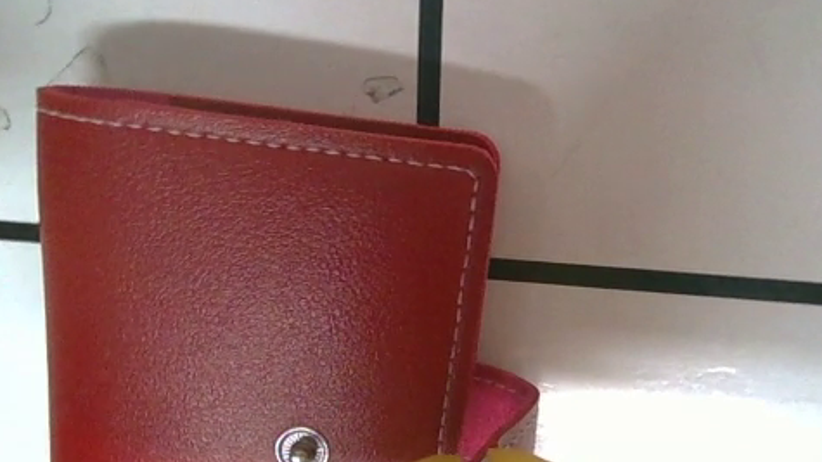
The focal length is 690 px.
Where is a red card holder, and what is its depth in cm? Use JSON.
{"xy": [265, 272], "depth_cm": 10.4}
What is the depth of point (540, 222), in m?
0.117
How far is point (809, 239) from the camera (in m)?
0.111
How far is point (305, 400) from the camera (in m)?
0.108
